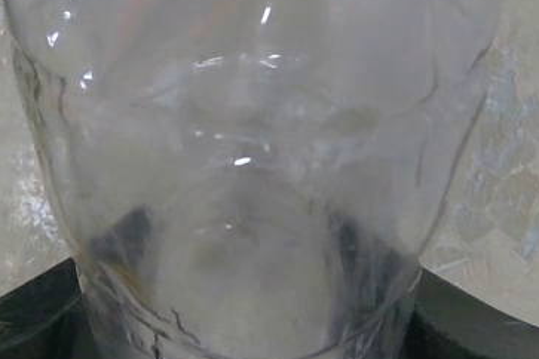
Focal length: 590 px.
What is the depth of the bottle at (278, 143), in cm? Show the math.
Real size ≈ 17.5 cm
Edges: (36, 143), (461, 143)
Size in the image = 461 − 36 = 425 px
Distance = focal length × real size ÷ size in the image = 590 × 17.5 ÷ 425 = 24.3 cm
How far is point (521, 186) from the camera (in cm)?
24.9
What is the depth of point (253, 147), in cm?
23.9
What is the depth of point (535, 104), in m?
0.25
